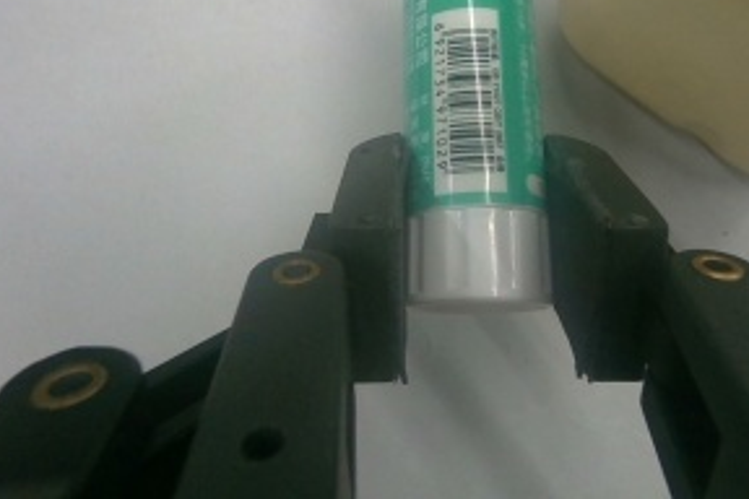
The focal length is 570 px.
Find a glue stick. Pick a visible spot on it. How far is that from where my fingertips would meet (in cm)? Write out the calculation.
Where the fingertips would meet: pixel (478, 219), depth ≈ 11.2 cm
Glue stick: pixel (477, 248), depth ≈ 9.1 cm
Forward = object depth - fingertip depth = 9.1 - 11.2 = -2.1 cm
Right of the fingertips ≈ -0.2 cm
Down from the fingertips ≈ 0.3 cm
Total distance = √(forward² + right² + down²) = √((-2.1)² + (-0.2)² + 0.3²) = 2.1 cm
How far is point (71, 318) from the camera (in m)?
0.123
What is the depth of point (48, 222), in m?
0.130
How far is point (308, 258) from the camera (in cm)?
7.6
